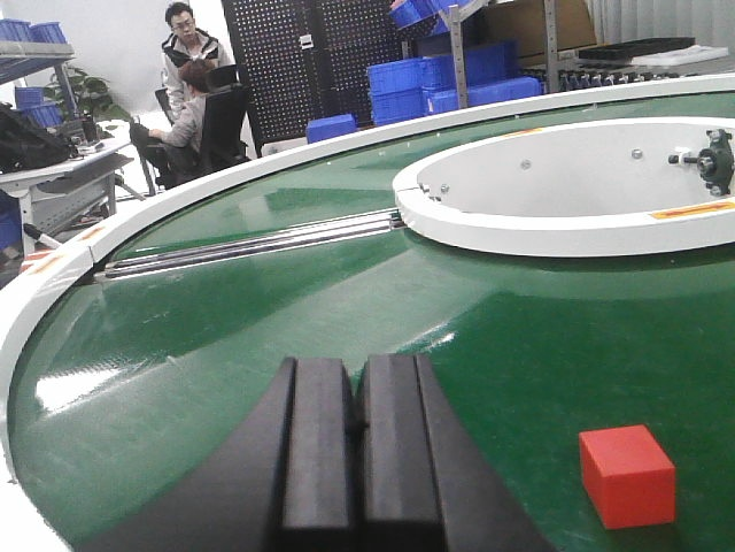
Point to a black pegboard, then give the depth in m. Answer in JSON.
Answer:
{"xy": [298, 59], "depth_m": 4.456}

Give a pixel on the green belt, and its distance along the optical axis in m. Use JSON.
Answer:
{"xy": [231, 344], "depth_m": 0.571}

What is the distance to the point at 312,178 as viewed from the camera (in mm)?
1310

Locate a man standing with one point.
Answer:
(183, 35)

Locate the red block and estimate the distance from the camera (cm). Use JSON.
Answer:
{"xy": [626, 476], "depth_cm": 28.3}

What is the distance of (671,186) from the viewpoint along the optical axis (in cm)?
101.6

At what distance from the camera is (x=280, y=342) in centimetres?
55.7

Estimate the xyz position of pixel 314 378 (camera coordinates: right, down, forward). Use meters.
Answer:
(-0.008, 0.024, 0.107)

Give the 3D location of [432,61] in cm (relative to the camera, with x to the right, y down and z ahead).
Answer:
(43.6, -107.0, 319.1)

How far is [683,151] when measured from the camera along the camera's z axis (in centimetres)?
97.7

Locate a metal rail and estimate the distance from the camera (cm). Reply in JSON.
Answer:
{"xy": [252, 243], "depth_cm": 89.4}

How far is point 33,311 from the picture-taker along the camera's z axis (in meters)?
0.705

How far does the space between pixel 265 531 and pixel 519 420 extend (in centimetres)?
34.9

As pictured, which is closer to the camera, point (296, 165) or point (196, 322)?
point (196, 322)

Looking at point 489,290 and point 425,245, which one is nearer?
point 489,290

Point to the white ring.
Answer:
[551,231]

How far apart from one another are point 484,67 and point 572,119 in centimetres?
178.9

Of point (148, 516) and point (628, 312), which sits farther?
point (628, 312)

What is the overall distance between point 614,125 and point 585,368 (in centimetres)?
79.9

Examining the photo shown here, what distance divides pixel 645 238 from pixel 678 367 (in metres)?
0.200

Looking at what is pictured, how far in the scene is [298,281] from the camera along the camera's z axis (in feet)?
2.314

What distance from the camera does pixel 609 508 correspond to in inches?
11.43

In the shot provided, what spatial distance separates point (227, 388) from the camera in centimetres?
49.2
